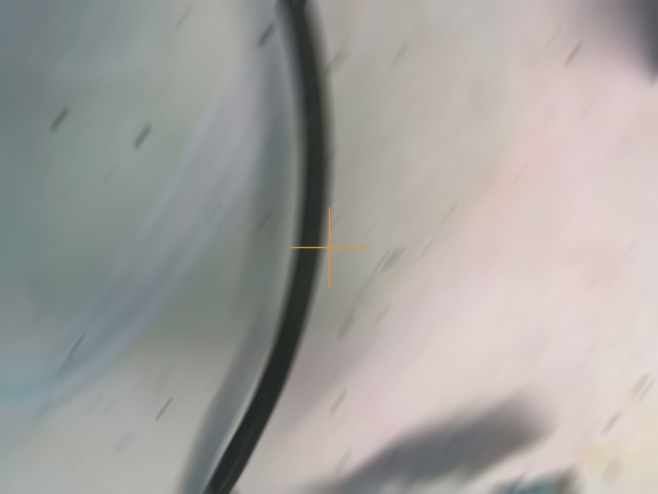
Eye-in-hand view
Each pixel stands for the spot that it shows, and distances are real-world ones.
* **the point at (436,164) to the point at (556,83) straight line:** 3.2cm.
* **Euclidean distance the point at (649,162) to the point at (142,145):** 13.1cm.
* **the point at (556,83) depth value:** 12.3cm.
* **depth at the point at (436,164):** 13.4cm.
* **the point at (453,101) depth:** 13.0cm.
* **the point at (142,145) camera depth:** 15.5cm.
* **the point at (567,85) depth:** 12.3cm.
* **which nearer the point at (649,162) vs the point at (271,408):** The point at (649,162).
